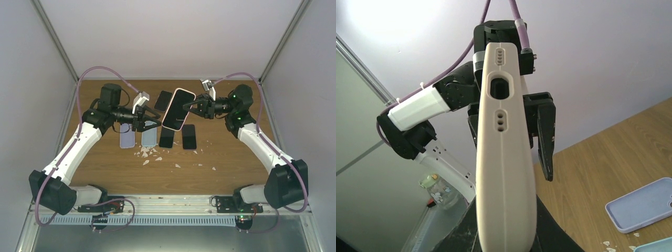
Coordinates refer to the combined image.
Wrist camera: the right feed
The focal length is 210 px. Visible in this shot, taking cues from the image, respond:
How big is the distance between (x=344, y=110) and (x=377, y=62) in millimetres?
281

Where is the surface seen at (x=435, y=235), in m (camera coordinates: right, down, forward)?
(-0.268, 0.420, 0.787)

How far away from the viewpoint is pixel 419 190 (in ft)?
3.231

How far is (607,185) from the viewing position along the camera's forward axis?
1.703 feet

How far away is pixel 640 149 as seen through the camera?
55.2 cm

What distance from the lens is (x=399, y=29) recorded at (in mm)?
675

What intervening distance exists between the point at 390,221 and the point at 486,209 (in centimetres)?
128.8

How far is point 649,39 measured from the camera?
63.3 cm

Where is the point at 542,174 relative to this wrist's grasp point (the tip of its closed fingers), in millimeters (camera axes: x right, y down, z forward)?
(130, 134, 613)

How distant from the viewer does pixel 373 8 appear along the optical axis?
65.4 cm

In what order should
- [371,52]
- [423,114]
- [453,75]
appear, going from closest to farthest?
[453,75], [423,114], [371,52]

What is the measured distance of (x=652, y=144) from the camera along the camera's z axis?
540 millimetres

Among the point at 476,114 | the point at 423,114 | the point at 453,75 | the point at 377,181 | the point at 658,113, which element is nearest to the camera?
the point at 476,114

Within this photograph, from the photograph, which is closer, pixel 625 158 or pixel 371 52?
pixel 625 158

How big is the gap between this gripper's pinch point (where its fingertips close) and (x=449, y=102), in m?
0.282

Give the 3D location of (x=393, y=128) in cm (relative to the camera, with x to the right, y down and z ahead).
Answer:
(-24.0, 0.4, 44.0)

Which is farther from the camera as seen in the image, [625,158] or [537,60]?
[537,60]

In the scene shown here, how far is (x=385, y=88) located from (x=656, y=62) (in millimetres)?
949

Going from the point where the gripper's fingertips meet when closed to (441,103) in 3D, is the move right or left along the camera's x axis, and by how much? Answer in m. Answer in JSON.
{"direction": "left", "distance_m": 0.111}

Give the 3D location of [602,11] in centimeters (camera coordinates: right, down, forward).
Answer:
(29.3, -34.7, 61.0)

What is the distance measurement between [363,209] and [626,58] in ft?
4.445

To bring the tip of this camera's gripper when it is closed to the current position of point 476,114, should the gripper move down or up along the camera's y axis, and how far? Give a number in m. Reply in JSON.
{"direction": "up", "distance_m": 0.046}

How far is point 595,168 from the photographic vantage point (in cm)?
59.0

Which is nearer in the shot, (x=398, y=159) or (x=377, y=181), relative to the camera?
(x=398, y=159)

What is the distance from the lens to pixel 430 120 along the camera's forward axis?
803 millimetres

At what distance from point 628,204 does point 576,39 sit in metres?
0.492

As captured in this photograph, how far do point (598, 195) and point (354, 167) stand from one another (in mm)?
1042
